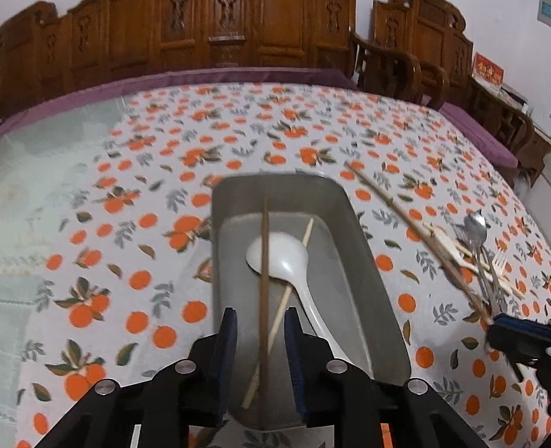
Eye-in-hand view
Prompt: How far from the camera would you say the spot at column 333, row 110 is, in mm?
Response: Roughly 507 millimetres

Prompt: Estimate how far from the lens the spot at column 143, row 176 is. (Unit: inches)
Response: Roughly 12.5 inches

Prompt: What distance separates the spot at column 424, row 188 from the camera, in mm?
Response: Roughly 363 millimetres

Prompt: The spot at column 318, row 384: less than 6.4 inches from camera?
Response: Yes

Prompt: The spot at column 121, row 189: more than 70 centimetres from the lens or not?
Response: No

